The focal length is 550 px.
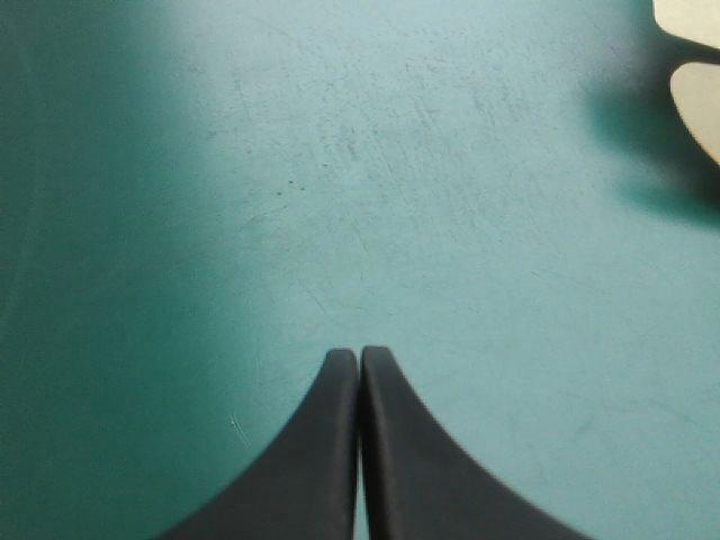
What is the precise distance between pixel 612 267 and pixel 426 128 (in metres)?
0.168

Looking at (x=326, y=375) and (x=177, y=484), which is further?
(x=177, y=484)

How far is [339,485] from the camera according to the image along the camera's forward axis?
0.226 ft

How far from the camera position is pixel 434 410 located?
0.306m

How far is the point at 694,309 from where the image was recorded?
349 millimetres

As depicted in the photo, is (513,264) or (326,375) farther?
(513,264)

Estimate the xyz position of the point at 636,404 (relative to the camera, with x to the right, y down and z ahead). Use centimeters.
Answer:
(15.6, 9.0, 31.2)

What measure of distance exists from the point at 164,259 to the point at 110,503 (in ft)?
0.470

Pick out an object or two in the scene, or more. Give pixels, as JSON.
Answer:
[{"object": "pointed arch", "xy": [704, 104]}]

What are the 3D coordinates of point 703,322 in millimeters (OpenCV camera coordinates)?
(214, 49, 345)

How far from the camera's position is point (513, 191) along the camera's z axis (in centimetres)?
40.2

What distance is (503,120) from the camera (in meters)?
0.443

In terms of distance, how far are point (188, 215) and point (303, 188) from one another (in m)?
0.081

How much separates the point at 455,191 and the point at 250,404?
20.3 centimetres

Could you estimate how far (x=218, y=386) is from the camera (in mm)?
309

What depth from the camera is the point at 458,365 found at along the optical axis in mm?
322

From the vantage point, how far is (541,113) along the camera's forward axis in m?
0.450
